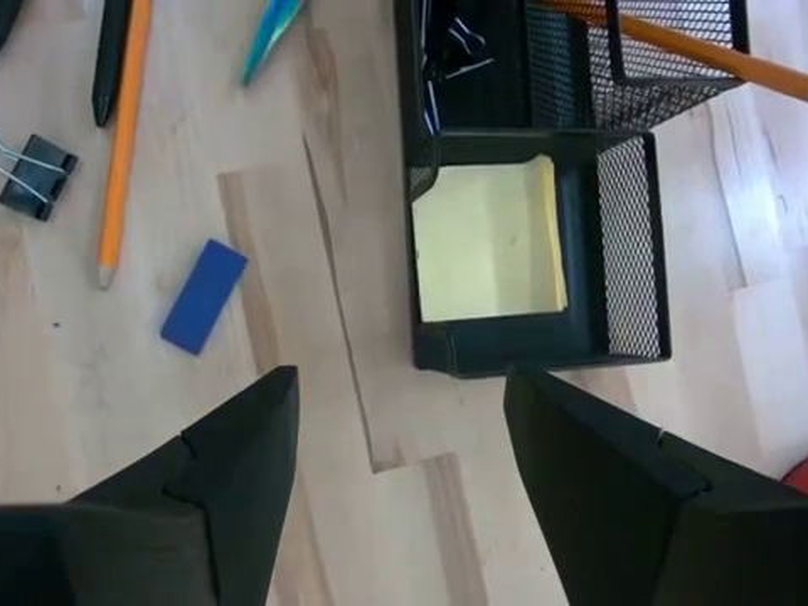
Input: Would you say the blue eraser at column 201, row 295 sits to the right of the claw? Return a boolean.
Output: False
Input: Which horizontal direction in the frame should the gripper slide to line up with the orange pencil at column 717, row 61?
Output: right
